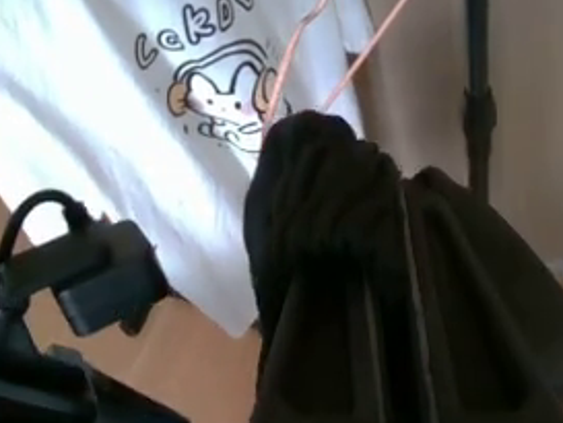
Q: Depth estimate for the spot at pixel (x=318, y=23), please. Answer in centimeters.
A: around 84.6 cm
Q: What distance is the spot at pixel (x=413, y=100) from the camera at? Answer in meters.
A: around 0.982 m
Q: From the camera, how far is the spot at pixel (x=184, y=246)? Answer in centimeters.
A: around 87.9 cm
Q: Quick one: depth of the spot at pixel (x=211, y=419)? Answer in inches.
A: around 54.5 in
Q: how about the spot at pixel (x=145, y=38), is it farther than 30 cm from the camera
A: yep
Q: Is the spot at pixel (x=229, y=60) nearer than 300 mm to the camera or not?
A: nope
